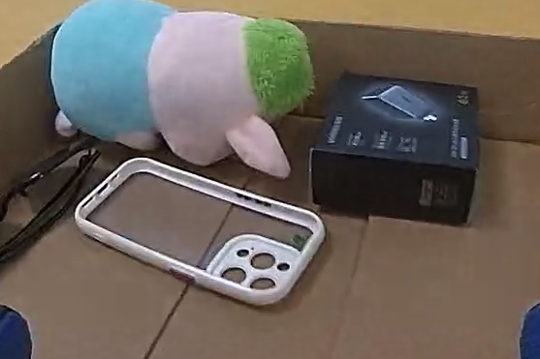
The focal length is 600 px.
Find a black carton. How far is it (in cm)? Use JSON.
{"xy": [397, 147], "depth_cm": 34.1}
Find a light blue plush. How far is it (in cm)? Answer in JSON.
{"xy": [102, 47], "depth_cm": 37.2}
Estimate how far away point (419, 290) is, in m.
0.310
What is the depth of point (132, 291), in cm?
31.9
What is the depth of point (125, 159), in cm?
41.6
